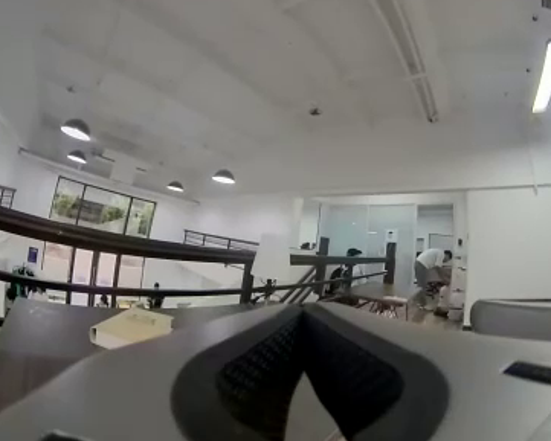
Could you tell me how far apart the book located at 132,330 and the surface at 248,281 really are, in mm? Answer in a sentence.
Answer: The real-world distance between the book located at 132,330 and the surface at 248,281 is approximately 827 mm.
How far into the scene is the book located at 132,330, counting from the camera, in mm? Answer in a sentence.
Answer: The z-distance from the camera to the book located at 132,330 is 545 mm.
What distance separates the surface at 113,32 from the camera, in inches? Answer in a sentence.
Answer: In camera coordinates, the surface at 113,32 has a depth of 94.0 in.
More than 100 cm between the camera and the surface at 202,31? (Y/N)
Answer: Y.
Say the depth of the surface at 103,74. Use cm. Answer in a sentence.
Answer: Looking through the camera, the surface at 103,74 is about 321.6 cm away.
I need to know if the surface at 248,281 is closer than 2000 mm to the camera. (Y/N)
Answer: Y.
